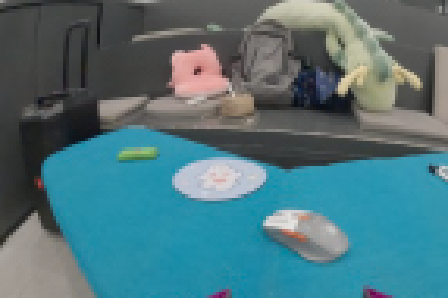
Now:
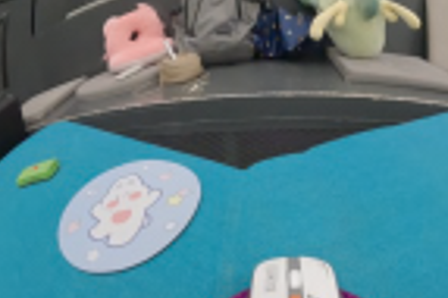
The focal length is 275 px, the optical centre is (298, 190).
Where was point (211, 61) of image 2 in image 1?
[261, 103]
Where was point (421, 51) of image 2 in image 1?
[427, 107]
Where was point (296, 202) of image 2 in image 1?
[317, 185]
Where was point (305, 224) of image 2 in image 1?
[321, 193]
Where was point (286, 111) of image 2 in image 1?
[315, 146]
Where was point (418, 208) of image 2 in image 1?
[384, 194]
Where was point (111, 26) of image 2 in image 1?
[178, 59]
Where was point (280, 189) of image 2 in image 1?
[310, 179]
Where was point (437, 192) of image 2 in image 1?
[399, 190]
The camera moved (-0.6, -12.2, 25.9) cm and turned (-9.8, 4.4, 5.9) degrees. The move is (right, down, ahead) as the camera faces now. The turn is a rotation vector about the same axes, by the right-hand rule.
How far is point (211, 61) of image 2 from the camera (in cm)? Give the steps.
In image 1: (261, 103)
Lens distortion: too large to triangulate
Estimated depth ≈ 88.5 cm
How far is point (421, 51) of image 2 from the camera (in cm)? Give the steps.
In image 1: (427, 107)
Lens distortion: too large to triangulate
Estimated depth ≈ 108.6 cm
